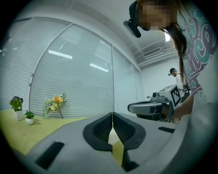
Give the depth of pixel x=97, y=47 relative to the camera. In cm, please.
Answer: ~80.6 cm.
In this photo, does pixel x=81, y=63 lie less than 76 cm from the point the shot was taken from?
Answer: Yes.
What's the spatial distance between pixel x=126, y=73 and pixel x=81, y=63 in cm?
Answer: ~110.5 cm.
